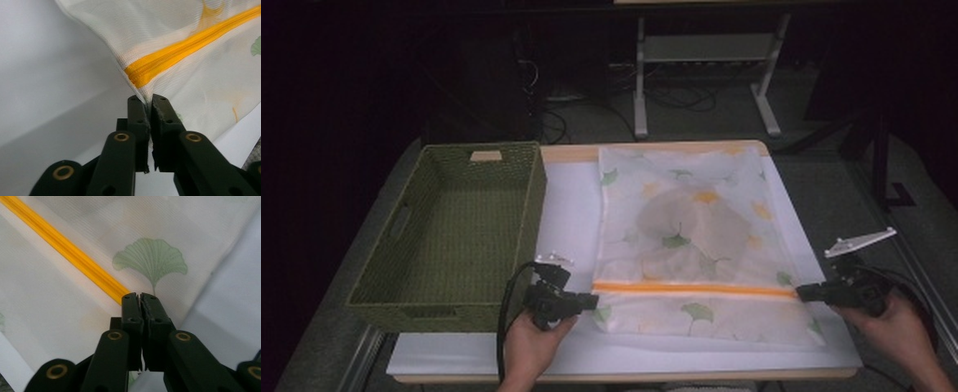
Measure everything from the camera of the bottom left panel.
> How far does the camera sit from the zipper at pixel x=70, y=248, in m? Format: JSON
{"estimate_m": 0.159}
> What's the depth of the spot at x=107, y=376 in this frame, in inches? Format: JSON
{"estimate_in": 2.0}
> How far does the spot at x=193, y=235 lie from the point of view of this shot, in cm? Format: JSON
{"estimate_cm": 14.9}
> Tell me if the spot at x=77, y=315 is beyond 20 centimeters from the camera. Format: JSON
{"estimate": false}
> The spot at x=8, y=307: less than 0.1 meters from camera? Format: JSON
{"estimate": false}
